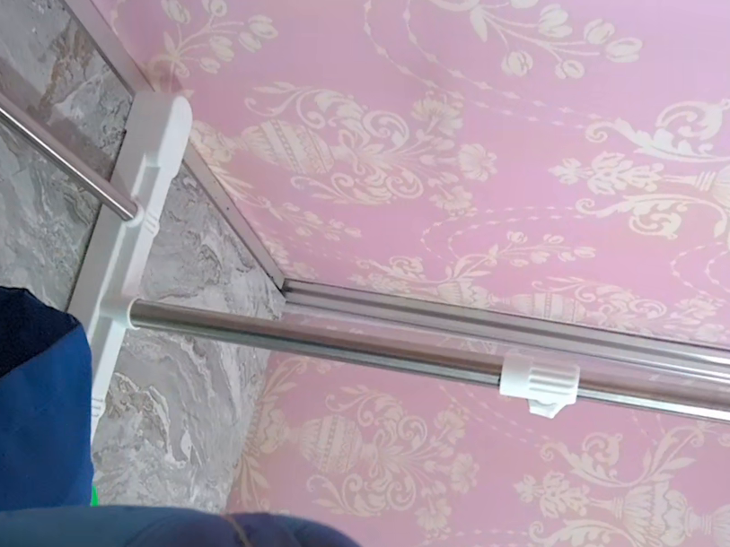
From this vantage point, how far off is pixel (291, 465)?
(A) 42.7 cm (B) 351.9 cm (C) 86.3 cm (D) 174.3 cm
C
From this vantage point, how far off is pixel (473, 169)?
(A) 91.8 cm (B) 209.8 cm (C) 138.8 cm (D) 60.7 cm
D
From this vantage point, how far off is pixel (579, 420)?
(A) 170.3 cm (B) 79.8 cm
B
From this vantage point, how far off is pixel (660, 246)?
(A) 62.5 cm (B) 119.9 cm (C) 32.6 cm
A
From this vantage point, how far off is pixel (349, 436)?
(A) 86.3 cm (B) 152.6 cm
A
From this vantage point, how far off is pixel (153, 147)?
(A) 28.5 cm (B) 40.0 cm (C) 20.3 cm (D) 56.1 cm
D
